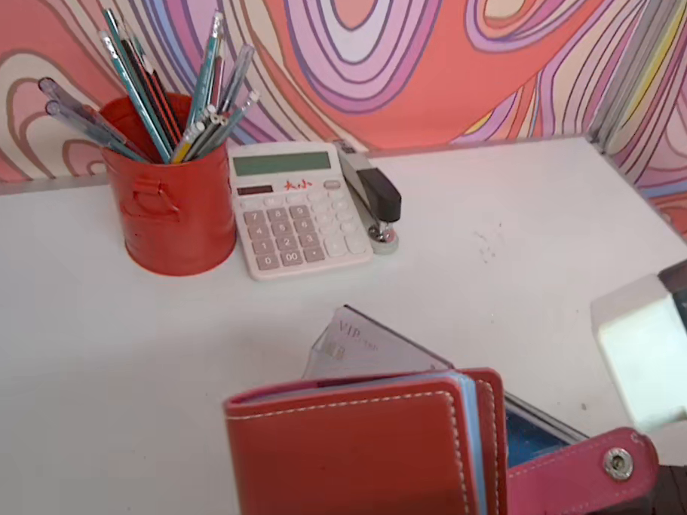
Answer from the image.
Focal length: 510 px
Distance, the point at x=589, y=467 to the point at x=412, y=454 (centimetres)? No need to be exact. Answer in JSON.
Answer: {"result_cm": 7}
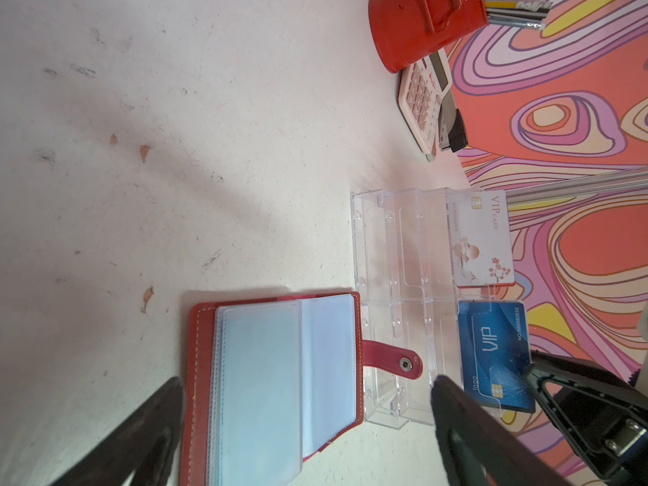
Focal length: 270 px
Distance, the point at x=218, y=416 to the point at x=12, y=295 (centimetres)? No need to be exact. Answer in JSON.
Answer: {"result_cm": 10}
